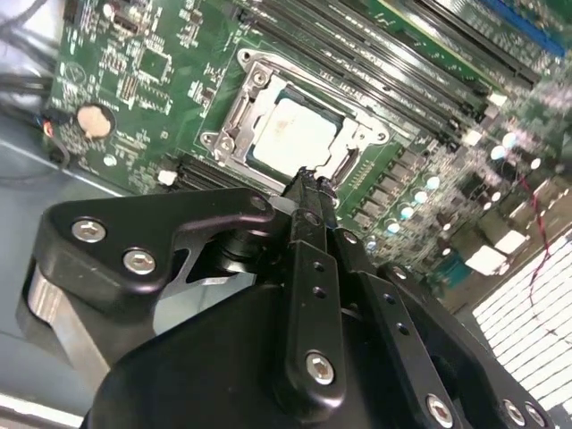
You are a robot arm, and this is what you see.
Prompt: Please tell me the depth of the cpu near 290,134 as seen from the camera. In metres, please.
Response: 0.214 m

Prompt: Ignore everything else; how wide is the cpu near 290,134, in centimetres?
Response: 4.3 cm

